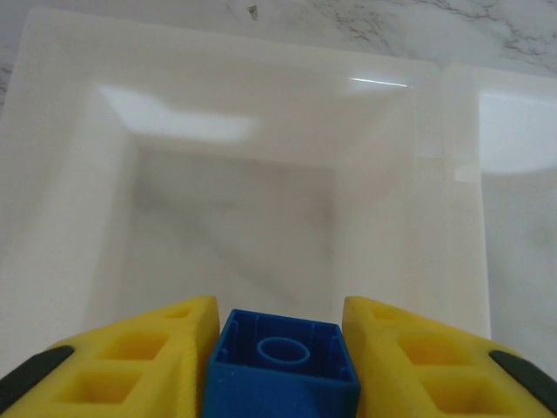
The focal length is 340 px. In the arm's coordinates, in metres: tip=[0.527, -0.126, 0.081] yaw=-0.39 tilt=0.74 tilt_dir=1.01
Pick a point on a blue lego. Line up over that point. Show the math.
Blue lego: pixel (259, 380)
Going straight down, the gripper lands at: (280, 313)
Error right in the image ≈ -0.008 m
Error up in the image ≈ -0.011 m
Image right, in the arm's axes = (cos(yaw), sin(yaw)) = (cos(-0.39), sin(-0.39)) = (0.925, -0.380)
Image up, in the arm's axes = (-sin(yaw), cos(yaw)) = (0.380, 0.925)
Move = error right × image right + error up × image up = -0.008 × (0.925, -0.380) + (-0.011) × (0.380, 0.925) = (-0.012, -0.007) m
New position = tip + move = (0.527, -0.126) + (-0.012, -0.007) = (0.515, -0.133) m
Length of the move = √((-0.012)² + (-0.007)²) = 0.014 m
Lined up to begin with (within 0.02 m)? 0.014 < 0.02, so yes
